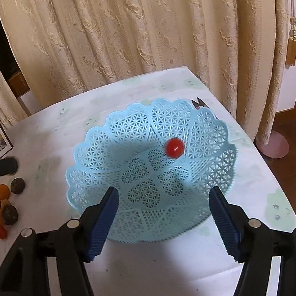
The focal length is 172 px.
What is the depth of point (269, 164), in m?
0.992
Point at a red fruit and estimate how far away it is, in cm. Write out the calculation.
Pixel: (174, 148)
Endpoints: (174, 137), (174, 159)
Size in the image = 159 - 137 = 22 px
Actual size ≈ 3.1 cm
Depth = focal length × actual size / size in the image = 172 × 3.1 / 22 = 24.2 cm
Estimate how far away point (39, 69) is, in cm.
53.0
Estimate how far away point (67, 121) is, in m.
0.399
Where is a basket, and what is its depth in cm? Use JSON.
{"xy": [97, 142], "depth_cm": 25.4}
